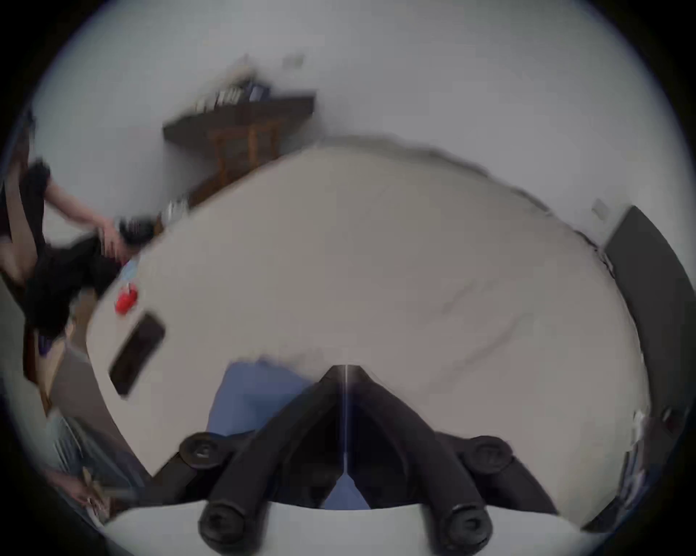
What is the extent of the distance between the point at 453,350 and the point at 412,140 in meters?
1.166

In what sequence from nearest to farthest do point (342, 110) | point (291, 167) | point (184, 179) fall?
point (291, 167) → point (342, 110) → point (184, 179)

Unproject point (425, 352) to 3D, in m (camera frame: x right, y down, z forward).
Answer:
(0.115, 0.111, 0.282)

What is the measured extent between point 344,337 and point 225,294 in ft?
0.691

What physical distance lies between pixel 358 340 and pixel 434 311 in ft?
0.479

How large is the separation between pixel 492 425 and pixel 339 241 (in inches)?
17.04

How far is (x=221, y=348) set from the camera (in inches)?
9.83

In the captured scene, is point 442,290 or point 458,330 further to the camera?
point 442,290

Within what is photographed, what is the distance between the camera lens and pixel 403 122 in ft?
3.042

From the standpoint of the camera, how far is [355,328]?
0.299m

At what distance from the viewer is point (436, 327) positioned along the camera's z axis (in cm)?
31.2

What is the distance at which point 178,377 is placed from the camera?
207 millimetres

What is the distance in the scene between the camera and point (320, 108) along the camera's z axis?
1.023 m

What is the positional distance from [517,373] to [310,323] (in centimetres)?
37.4

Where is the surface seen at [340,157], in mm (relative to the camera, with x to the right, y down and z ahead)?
(-31, -512, 774)

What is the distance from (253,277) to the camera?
13.25 inches

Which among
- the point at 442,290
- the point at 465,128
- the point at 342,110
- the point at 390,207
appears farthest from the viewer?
the point at 342,110

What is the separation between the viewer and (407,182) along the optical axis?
0.681 m

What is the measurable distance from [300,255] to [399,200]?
0.361m

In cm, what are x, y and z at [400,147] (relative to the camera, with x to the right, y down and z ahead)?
(31.1, -78.1, 104.0)

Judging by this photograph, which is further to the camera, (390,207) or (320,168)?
(320,168)

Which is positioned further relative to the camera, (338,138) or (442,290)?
(338,138)

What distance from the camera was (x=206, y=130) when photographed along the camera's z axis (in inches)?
29.03
